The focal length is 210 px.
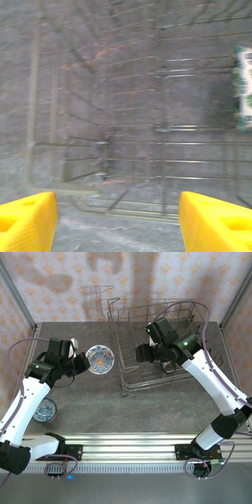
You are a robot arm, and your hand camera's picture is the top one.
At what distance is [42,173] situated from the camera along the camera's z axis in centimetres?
41.6

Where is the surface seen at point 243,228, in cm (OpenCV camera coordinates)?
(4.0, 3.6, 7.2)

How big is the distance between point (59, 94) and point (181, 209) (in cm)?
39.7

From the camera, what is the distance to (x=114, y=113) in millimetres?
404

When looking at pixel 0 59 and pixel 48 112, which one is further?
pixel 0 59

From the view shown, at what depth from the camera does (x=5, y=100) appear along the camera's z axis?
459mm

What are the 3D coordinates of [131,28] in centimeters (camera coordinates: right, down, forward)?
(1.1, -20.1, 42.2)

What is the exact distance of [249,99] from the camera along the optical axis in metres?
0.241

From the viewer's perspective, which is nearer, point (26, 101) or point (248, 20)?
point (248, 20)

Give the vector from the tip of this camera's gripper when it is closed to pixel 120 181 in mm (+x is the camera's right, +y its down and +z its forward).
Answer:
(-6, 70, 290)

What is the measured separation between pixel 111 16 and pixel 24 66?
0.745 ft

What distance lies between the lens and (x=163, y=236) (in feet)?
1.168

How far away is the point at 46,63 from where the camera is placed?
17.72 inches

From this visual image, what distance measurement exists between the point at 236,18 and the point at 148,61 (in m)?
0.175

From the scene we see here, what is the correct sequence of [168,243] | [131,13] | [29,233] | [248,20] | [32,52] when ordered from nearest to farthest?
[29,233]
[168,243]
[248,20]
[131,13]
[32,52]

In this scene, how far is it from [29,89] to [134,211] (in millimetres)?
340

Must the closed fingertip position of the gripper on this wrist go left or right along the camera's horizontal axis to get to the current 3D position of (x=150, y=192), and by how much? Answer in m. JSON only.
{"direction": "right", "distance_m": 0.048}

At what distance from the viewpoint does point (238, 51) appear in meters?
0.255

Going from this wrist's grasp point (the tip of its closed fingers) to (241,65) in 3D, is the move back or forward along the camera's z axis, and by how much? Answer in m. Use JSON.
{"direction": "forward", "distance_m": 0.150}

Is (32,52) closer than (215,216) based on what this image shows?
No

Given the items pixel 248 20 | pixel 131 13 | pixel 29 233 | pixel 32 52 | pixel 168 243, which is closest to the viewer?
pixel 29 233

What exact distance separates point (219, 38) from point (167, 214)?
33.1cm

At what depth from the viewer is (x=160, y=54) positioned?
15.83 inches

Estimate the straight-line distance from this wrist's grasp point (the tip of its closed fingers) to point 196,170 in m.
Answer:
0.299

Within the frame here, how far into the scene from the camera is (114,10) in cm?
43.5

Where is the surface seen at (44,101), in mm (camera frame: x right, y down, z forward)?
(-178, -53, 439)

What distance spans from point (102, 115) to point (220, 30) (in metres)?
0.276
